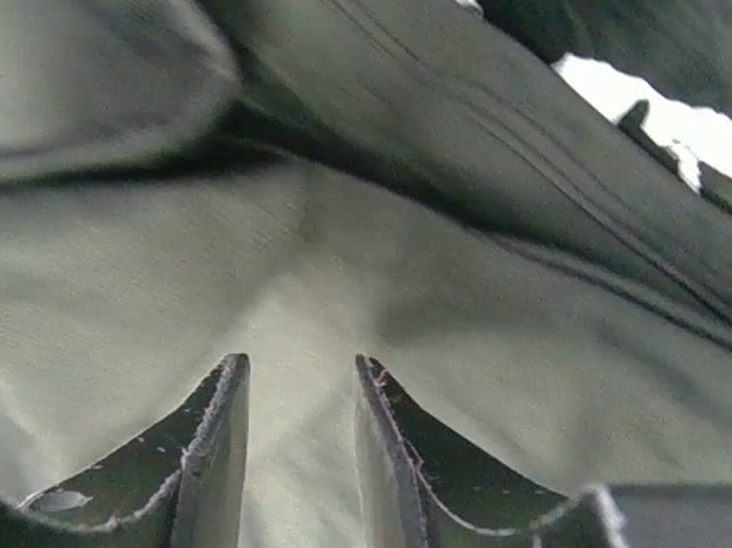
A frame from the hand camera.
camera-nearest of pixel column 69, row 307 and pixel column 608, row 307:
Pixel column 608, row 307
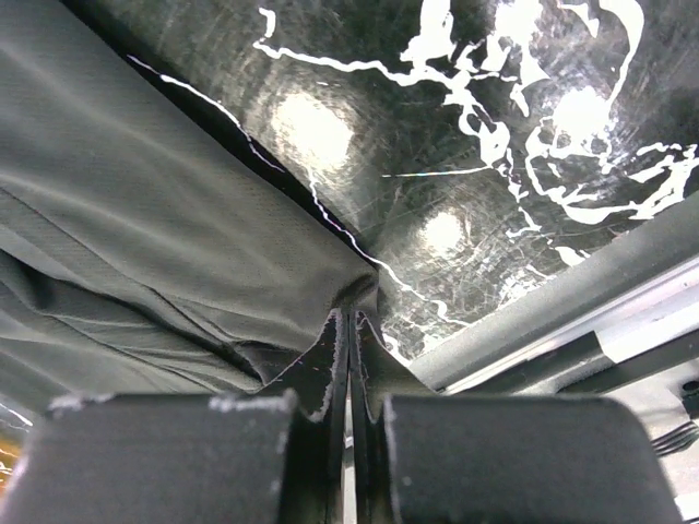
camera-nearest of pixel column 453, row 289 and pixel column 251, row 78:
Pixel column 251, row 78
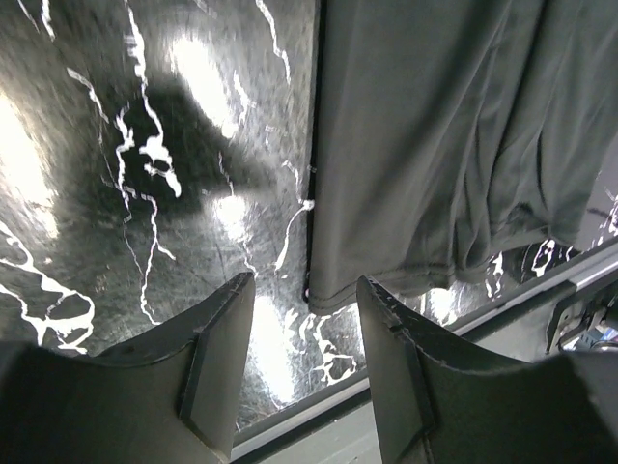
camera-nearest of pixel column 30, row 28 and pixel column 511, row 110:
Pixel column 30, row 28
